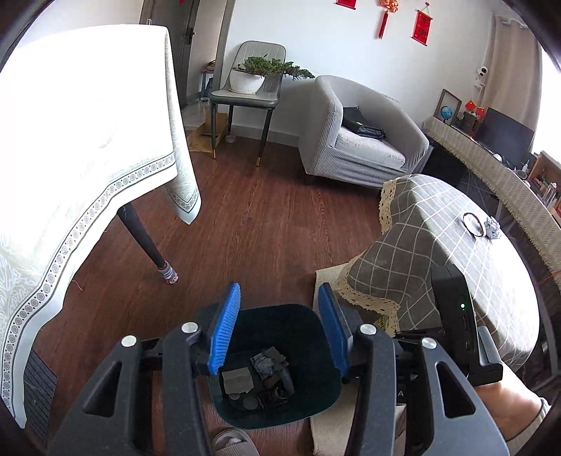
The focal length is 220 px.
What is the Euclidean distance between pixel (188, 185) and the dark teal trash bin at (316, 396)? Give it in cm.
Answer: 53.2
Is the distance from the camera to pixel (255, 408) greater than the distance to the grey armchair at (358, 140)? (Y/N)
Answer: N
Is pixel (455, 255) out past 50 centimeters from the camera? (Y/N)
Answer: N
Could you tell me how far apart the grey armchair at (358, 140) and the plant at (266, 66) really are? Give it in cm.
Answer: 66.6
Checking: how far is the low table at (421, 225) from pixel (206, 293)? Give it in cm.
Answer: 65.0
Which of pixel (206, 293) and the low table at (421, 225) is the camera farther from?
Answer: pixel (206, 293)
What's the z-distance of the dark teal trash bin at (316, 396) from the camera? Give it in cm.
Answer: 35.5
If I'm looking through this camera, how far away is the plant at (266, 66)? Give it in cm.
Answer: 94.3
